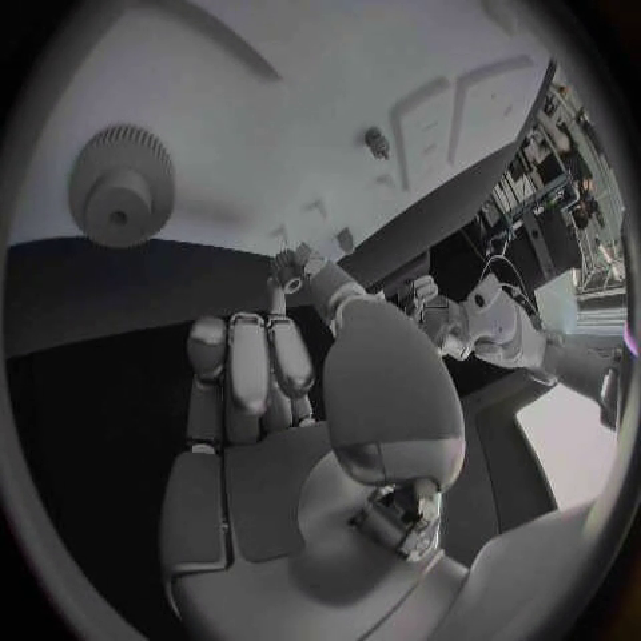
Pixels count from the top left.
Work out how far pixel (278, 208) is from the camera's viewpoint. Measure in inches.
Maybe 5.3 inches.
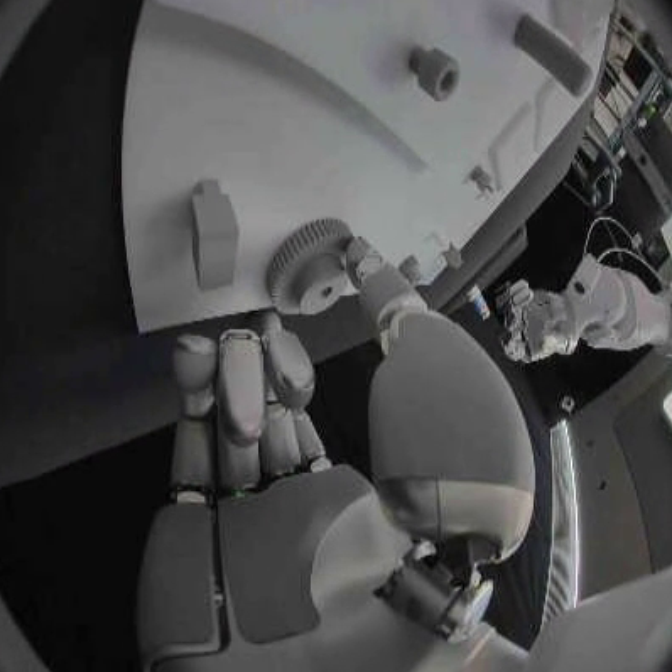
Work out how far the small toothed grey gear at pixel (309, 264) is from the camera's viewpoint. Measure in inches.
Maybe 4.6 inches.
